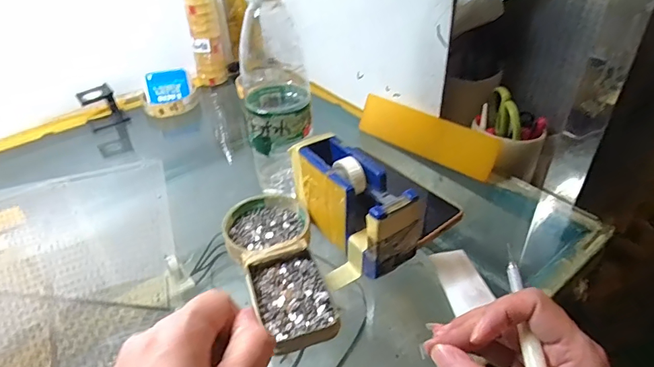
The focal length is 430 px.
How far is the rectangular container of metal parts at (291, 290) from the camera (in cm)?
35.8
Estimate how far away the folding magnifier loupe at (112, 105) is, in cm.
63.4
